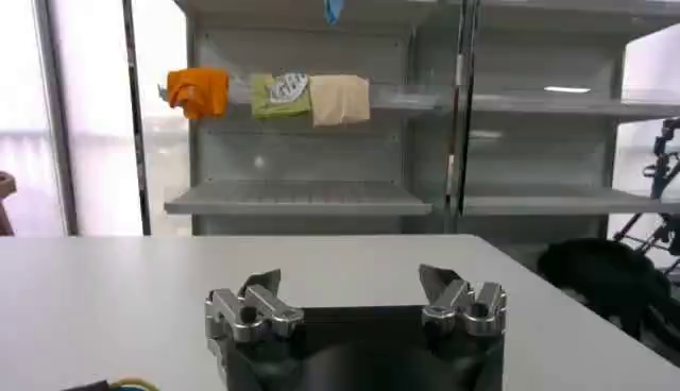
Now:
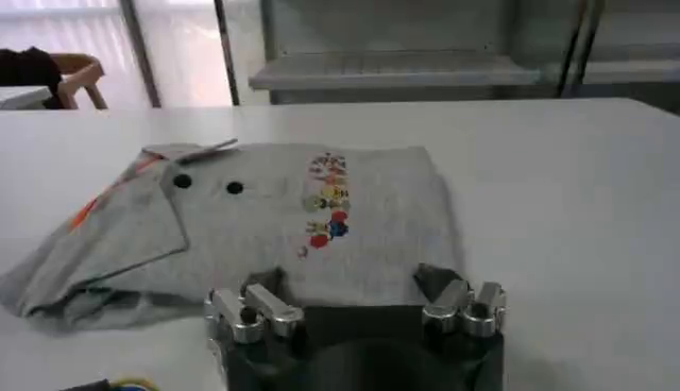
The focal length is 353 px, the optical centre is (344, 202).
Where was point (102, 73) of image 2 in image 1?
[14, 190]
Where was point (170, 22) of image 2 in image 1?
[99, 147]
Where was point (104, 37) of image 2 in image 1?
[31, 157]
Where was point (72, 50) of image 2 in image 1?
out of view
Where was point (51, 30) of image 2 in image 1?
out of view
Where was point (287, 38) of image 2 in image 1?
[213, 167]
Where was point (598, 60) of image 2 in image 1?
[480, 195]
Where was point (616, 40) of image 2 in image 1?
[495, 179]
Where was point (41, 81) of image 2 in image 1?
out of view
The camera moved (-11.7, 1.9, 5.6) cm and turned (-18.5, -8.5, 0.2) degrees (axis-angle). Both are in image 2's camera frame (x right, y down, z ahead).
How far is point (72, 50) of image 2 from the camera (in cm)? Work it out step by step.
Match in image 1: out of view, so can't triangulate
Depth ≈ 174.2 cm
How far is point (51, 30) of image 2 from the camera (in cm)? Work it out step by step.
Match in image 1: out of view, so can't triangulate
Depth ≈ 170.2 cm
